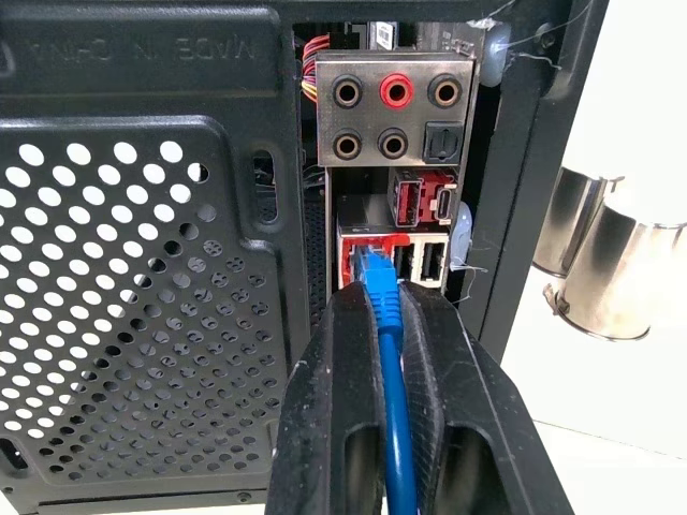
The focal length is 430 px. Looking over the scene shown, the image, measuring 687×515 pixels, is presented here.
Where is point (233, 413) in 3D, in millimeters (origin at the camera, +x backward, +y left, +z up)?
(-157, 39, -58)

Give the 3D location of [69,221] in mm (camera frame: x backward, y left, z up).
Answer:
(-109, 70, 10)

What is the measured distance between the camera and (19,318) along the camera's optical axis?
0.409ft

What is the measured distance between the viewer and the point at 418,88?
103 mm

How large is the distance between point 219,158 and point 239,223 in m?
0.019

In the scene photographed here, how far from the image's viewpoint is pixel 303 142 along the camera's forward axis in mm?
109

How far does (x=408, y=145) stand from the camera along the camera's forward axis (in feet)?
0.356

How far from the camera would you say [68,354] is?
0.134 metres

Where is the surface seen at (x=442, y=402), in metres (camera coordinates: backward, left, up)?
(-0.060, -0.015, -0.021)

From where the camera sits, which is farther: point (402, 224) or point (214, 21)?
point (402, 224)

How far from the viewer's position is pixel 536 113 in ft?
0.347

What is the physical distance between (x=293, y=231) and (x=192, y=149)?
3.3cm

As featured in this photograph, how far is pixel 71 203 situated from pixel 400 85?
0.286 ft

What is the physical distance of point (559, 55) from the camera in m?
0.098

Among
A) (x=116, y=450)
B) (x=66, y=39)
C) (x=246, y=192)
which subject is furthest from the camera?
(x=116, y=450)

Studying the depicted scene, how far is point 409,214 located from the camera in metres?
0.122

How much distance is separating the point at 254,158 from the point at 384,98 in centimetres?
3.5

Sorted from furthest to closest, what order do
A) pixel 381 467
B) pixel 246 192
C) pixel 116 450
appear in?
1. pixel 116 450
2. pixel 246 192
3. pixel 381 467

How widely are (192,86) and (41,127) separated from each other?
0.036m

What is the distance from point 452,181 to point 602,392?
8.23 inches

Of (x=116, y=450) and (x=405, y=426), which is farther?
(x=116, y=450)

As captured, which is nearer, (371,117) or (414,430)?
(414,430)

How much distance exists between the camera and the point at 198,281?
0.401ft
